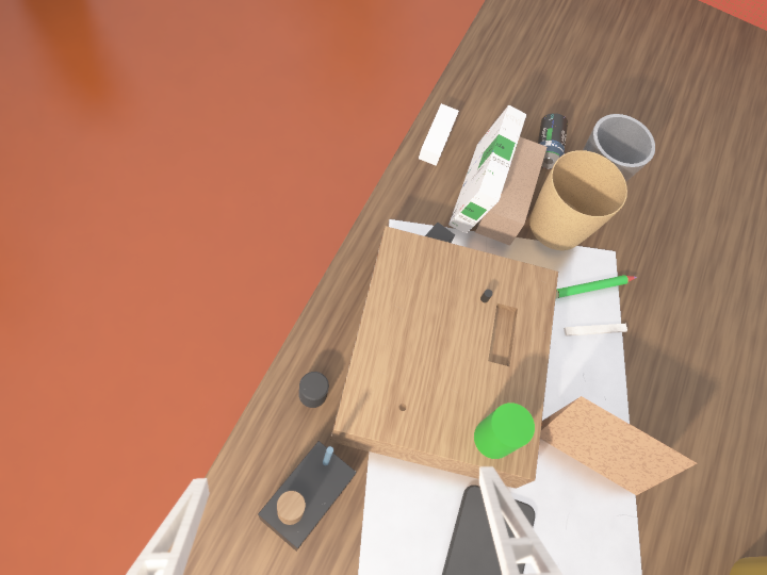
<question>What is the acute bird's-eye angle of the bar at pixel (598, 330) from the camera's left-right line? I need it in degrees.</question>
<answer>7 deg</answer>
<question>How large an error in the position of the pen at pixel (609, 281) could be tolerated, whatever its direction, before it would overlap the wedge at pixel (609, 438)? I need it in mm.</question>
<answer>136 mm</answer>
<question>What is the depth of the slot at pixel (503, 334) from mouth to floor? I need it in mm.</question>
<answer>10 mm</answer>
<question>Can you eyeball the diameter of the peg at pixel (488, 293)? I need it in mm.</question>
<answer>9 mm</answer>
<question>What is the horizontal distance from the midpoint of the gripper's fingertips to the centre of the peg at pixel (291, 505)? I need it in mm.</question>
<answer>31 mm</answer>
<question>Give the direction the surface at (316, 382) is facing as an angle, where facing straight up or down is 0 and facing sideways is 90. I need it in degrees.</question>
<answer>0 deg</answer>
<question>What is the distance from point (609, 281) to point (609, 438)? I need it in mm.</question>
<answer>203 mm</answer>
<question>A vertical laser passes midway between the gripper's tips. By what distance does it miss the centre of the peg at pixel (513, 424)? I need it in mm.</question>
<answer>192 mm</answer>
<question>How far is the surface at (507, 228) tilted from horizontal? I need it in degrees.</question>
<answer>90 deg</answer>
